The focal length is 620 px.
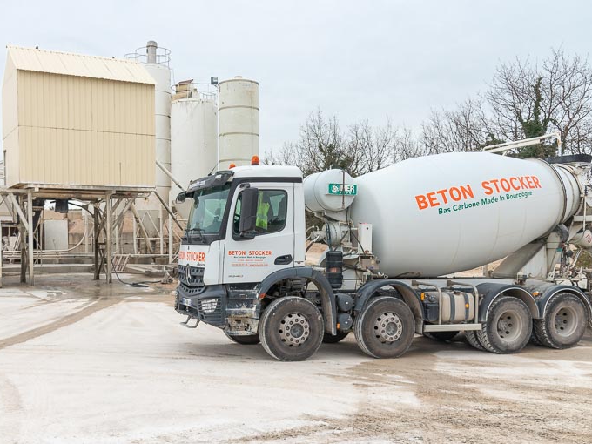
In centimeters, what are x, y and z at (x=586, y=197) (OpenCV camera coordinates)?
(563, -48, 1201)

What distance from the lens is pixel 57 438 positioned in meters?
5.82

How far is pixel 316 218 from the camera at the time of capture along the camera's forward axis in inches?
434

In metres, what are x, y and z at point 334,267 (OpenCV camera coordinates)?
(0.63, 0.75, 10.12)

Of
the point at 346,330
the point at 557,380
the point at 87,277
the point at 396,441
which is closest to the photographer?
the point at 396,441

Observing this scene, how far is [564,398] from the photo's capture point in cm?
765

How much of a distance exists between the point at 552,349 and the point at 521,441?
599 cm

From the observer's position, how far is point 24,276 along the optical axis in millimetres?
26406

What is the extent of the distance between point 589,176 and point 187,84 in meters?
28.4

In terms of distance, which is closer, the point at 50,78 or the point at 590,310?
the point at 590,310

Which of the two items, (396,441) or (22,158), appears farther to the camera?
(22,158)

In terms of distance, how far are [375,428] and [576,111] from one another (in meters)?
24.0

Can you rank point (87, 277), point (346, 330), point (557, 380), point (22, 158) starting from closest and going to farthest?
1. point (557, 380)
2. point (346, 330)
3. point (22, 158)
4. point (87, 277)

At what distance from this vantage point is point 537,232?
11.9m

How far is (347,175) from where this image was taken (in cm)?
1045

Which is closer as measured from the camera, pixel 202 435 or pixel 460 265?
pixel 202 435

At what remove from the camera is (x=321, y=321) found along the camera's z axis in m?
9.77

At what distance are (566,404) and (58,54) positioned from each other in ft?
74.0

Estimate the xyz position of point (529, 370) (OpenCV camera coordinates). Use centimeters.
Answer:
(357, 227, 945)

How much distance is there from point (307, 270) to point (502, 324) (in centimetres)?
392

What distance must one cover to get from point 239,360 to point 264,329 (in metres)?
0.78

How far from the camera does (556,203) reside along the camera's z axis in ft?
38.9

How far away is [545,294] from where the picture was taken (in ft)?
37.0
